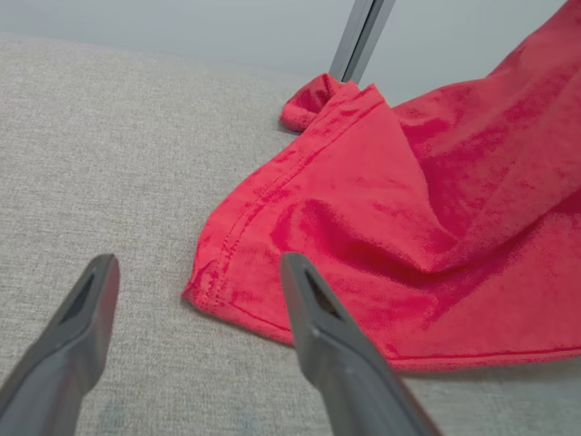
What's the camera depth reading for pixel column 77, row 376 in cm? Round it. ~7 cm
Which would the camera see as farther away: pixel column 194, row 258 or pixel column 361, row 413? Pixel column 194, row 258
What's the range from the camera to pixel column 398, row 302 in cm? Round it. ~19 cm
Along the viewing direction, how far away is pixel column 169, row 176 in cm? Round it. ~22 cm
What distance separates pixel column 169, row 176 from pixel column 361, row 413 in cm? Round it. ~18 cm
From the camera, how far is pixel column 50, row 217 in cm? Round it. ~18 cm
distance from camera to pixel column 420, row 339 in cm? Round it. ~18 cm
